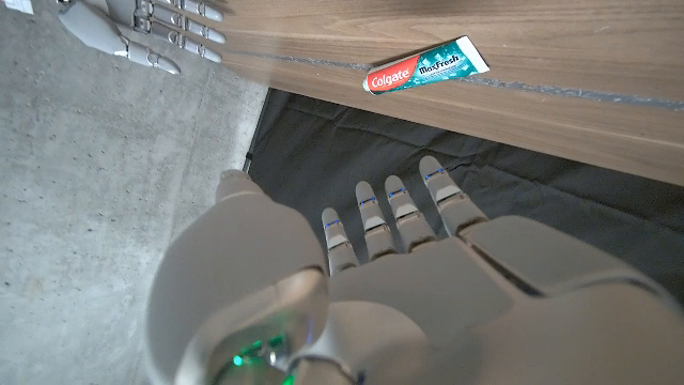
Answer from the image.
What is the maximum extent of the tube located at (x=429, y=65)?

Probably 160 millimeters.

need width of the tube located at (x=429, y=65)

I'd estimate 40 millimeters.

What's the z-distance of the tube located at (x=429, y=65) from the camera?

Close to 285 millimeters.

